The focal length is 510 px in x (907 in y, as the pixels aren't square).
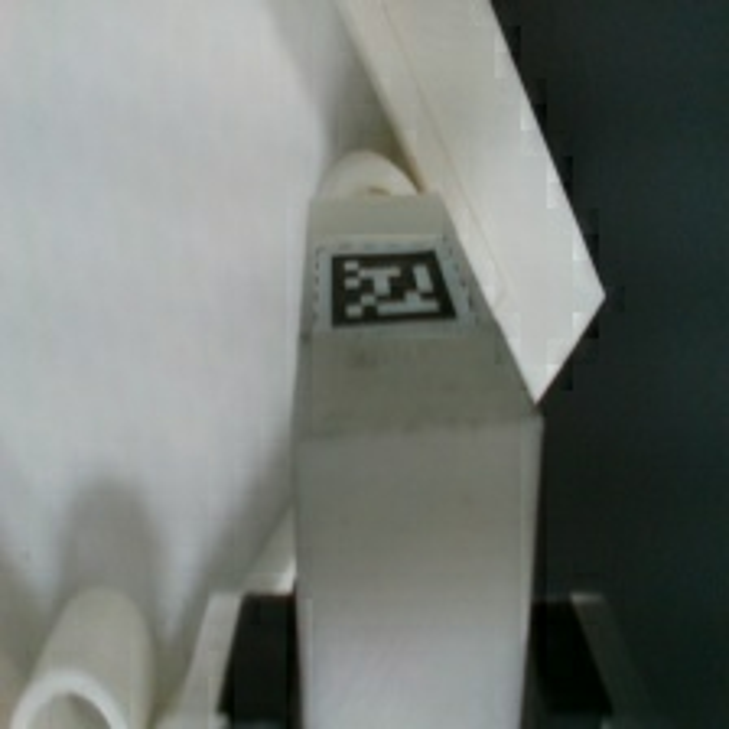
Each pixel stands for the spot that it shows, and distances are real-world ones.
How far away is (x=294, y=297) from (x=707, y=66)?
0.135m

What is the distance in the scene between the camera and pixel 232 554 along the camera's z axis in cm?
16.5

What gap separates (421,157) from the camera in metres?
0.128

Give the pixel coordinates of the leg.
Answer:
(408,424)

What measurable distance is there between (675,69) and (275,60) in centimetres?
12.2

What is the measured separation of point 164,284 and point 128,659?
64mm

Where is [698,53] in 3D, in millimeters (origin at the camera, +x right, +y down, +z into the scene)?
(102, -53, 160)

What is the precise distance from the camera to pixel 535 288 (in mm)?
136

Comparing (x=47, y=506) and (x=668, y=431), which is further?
(x=668, y=431)

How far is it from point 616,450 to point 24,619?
0.196 meters

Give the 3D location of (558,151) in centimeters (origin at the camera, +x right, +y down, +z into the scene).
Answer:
(5.8, -3.6, 15.9)

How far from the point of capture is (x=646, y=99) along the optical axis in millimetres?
160

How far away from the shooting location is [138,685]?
0.511 ft

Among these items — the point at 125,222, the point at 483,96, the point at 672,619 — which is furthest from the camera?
the point at 672,619

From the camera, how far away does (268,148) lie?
5.83 inches

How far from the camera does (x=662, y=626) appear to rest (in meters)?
0.190

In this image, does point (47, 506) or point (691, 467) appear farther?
point (691, 467)

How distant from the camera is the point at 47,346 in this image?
15.0 centimetres
